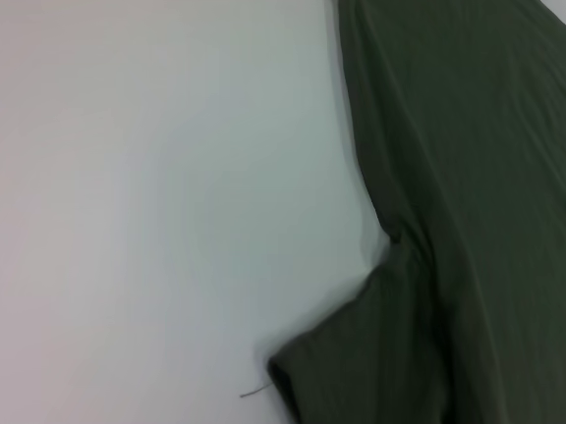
Comparing the spot at pixel (548, 271) and the spot at pixel (257, 117), the more distant object is the spot at pixel (548, 271).
Comparing the spot at pixel (153, 244) and the spot at pixel (464, 276), the more distant object is the spot at pixel (464, 276).
The range from the camera to the spot at pixel (304, 185) is 24.7 cm.
Seen from the camera, the spot at pixel (286, 184) lies at a depth of 24.0 cm.
The direct distance between the spot at pixel (343, 360) and the spot at pixel (286, 184) works out to 7.3 cm.
